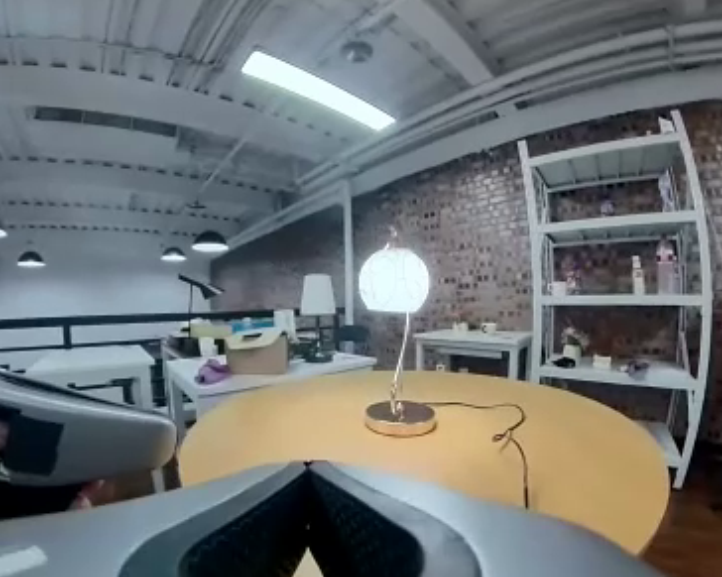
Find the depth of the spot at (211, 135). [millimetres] 2971mm
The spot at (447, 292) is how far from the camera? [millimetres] 2895mm
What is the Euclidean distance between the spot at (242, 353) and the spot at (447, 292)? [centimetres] 229.9cm
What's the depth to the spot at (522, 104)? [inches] 92.2in
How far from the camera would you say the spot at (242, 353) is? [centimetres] 96.9cm
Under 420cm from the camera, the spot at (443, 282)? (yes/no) yes
